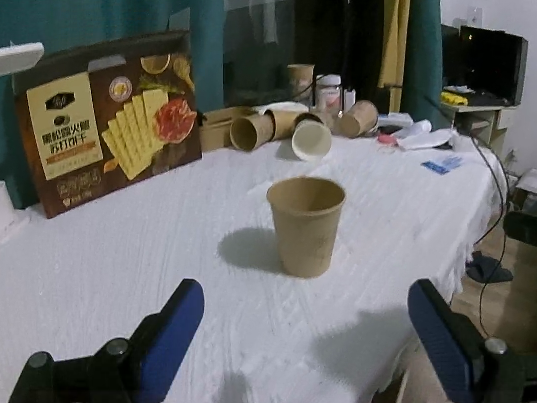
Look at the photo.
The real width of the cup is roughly 6.1 cm.
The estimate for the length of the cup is 10.3 cm.
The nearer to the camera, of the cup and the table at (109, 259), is the cup.
